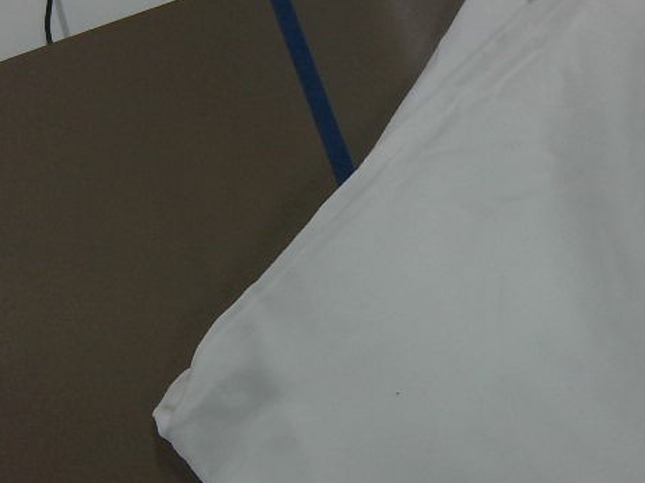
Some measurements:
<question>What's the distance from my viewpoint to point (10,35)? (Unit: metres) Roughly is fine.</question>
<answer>0.48</answer>
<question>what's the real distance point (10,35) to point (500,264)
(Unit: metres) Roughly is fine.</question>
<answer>0.39</answer>
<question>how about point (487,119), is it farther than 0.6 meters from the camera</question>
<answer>Nope.</answer>
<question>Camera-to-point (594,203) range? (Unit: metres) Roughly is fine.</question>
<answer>0.30</answer>
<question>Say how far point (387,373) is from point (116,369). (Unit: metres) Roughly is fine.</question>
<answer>0.13</answer>
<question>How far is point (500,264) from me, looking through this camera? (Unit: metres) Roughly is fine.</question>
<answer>0.29</answer>
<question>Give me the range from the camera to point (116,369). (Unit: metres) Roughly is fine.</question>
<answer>0.30</answer>
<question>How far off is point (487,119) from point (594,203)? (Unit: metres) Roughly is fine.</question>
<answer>0.06</answer>
